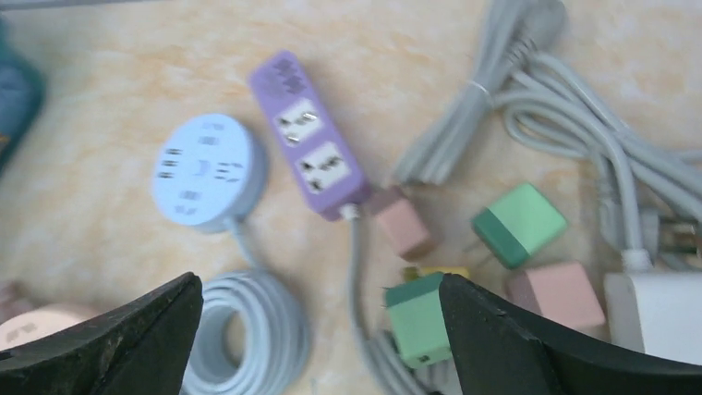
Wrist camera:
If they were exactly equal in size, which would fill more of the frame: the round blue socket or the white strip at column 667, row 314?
the white strip
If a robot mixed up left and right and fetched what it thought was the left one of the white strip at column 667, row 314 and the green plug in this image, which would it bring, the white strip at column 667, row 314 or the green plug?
the white strip
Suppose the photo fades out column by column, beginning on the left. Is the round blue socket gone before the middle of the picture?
yes
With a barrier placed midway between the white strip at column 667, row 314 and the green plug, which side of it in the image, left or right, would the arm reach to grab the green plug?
left
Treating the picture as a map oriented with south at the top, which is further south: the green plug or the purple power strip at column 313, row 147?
the purple power strip
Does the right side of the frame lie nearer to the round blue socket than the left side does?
no
